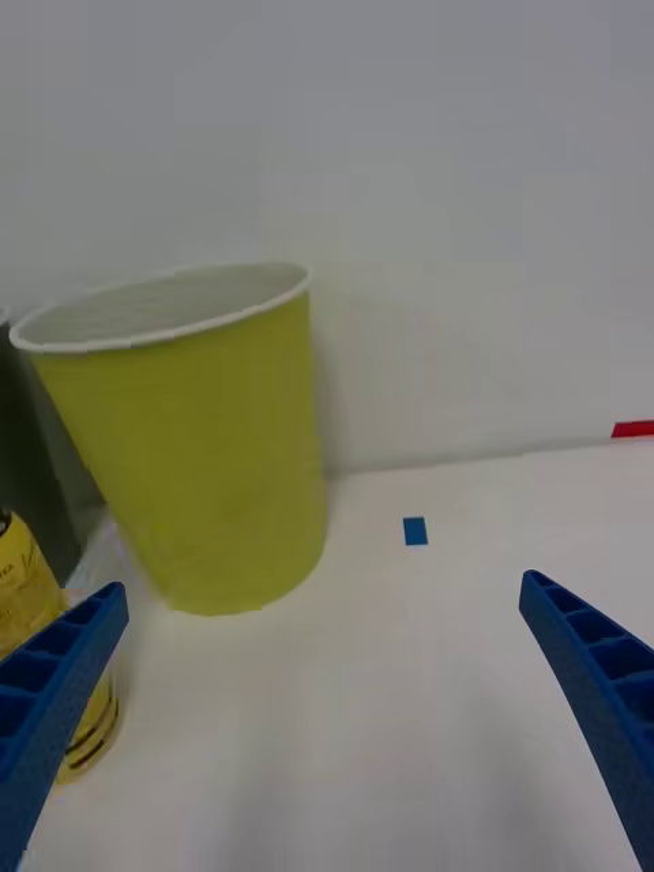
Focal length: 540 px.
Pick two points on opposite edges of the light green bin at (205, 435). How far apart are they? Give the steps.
True size ≈ 27.1 cm
Opposite edges: (156, 277), (184, 610)
Size in pixels = sqrt((184 - 156)^2 + (610 - 277)^2) = 334 px
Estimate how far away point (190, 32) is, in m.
0.37
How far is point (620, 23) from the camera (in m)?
0.37
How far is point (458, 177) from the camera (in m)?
0.42
